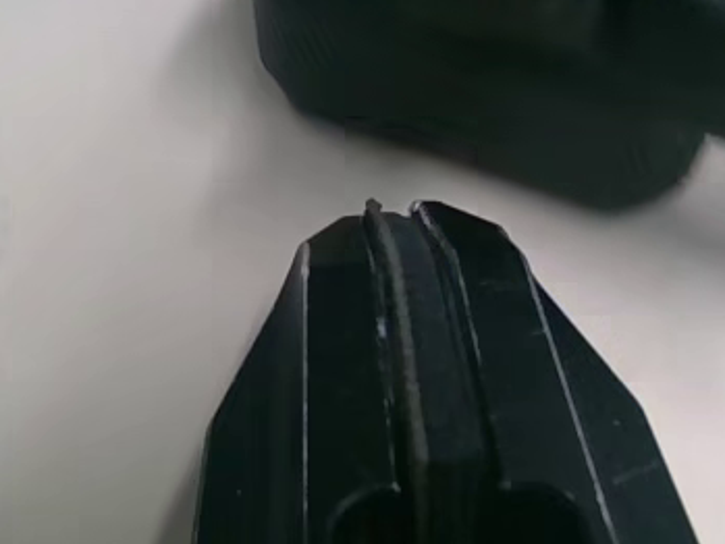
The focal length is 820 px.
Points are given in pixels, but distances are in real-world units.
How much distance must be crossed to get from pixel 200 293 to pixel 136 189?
0.02 meters

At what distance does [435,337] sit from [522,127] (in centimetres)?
5.1

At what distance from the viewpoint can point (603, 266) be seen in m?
0.11

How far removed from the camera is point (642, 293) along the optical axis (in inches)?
4.35

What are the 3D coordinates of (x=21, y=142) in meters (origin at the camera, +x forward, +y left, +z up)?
(0.135, 0.057, 0.022)

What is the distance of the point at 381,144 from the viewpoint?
0.422 feet

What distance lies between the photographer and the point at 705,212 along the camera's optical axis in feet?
0.39

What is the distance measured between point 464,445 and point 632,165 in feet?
0.20

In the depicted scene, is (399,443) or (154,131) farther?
(154,131)

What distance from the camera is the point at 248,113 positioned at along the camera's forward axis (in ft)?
0.44

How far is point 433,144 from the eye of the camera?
12.2cm

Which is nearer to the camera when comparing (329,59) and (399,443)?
(399,443)

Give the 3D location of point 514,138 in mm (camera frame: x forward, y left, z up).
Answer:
(111, -20, 18)

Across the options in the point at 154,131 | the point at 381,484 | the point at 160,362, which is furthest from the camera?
the point at 154,131

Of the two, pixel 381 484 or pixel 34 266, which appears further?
pixel 34 266

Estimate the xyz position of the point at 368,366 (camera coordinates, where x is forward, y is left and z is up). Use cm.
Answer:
(6.3, 0.0, -0.7)

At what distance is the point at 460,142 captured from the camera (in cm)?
11.8

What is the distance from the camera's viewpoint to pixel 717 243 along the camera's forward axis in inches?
4.53

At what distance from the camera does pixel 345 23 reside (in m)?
0.11

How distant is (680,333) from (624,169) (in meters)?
0.02

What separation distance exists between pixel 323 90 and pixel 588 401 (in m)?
0.07

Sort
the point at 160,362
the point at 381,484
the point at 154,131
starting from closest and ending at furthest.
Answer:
1. the point at 381,484
2. the point at 160,362
3. the point at 154,131

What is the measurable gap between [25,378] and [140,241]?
26mm
